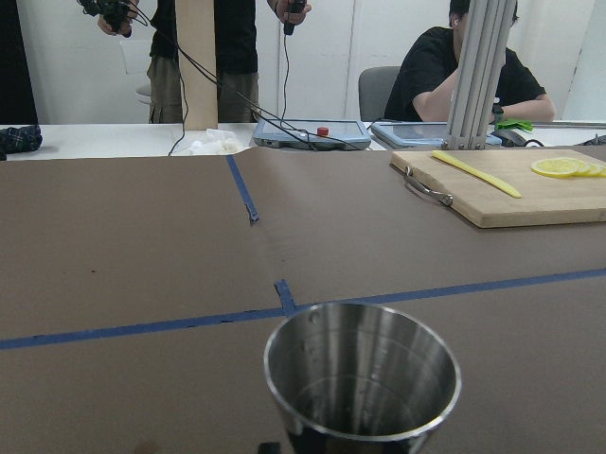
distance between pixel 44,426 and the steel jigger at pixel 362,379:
18 cm
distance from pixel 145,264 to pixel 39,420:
16 cm
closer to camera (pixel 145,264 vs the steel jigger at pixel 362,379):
the steel jigger at pixel 362,379
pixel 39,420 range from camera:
23 cm
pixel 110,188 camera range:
52 cm
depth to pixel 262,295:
34 cm
